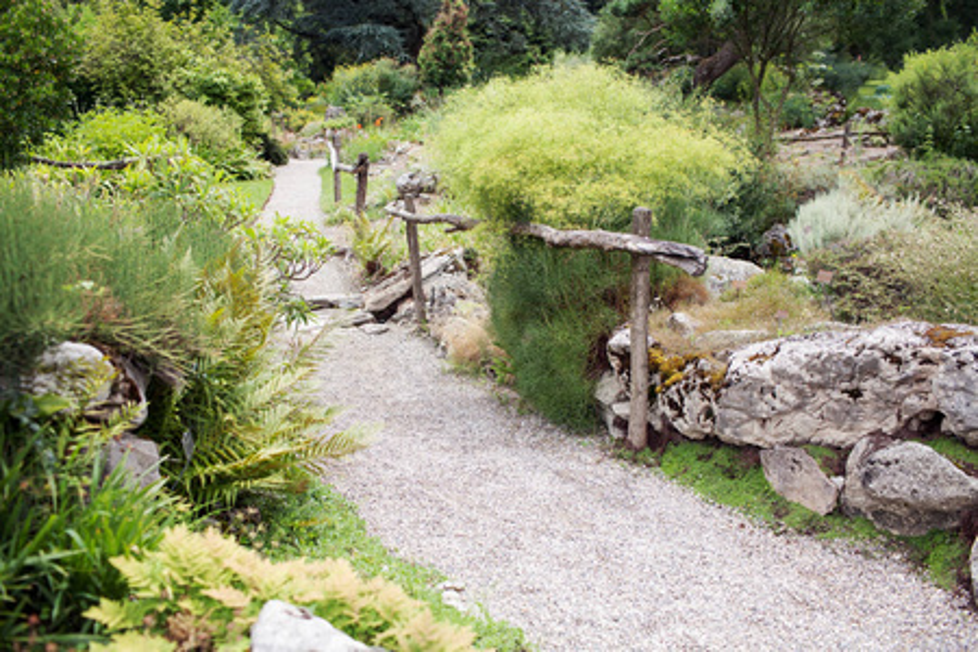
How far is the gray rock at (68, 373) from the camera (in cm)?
261.9
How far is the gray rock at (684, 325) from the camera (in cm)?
587.5
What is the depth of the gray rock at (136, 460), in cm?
298.2
